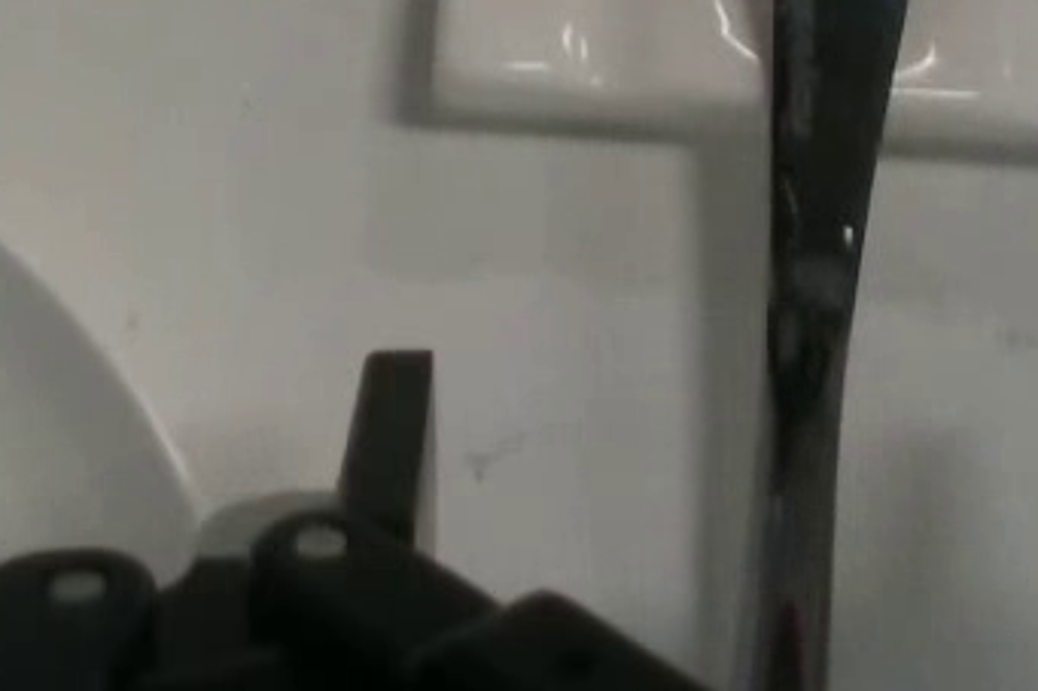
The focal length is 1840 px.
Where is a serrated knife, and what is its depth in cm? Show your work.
Pixel: (835, 50)
Endpoints: (774, 36), (898, 44)
Size in pixels = √((898 − 774)² + (44 − 36)²) = 124 px
Physical size ≈ 1.6 cm
Depth = focal length × physical size / size in pixels = 1840 × 1.6 / 124 = 23.7 cm
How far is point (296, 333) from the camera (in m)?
0.253
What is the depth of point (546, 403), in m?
0.253
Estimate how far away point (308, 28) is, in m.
0.257
